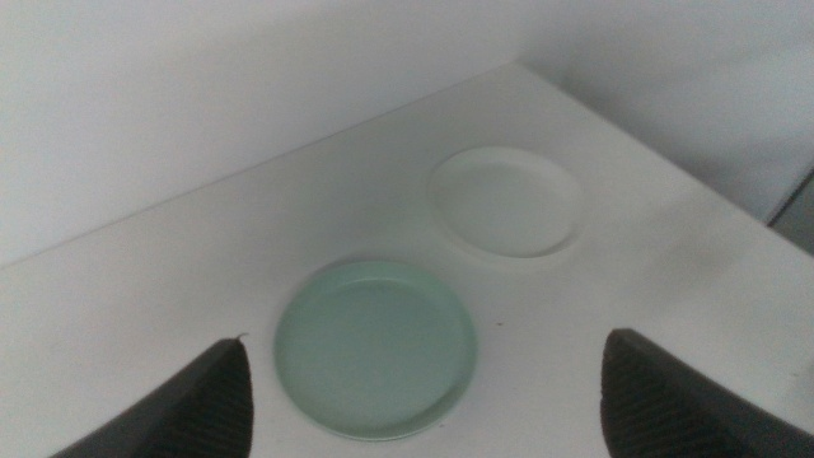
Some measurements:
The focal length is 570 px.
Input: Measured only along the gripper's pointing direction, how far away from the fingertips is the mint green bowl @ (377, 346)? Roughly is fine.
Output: 14 in
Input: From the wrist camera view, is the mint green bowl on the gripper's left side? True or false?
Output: True
